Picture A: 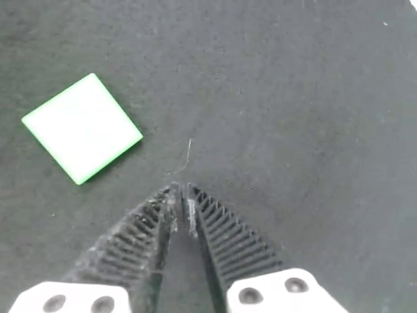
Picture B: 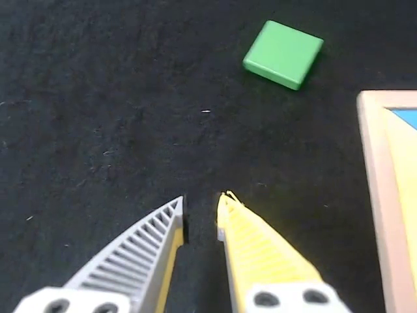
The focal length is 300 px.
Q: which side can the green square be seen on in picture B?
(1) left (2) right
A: 2
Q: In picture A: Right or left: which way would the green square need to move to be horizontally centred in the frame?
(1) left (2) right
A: 2
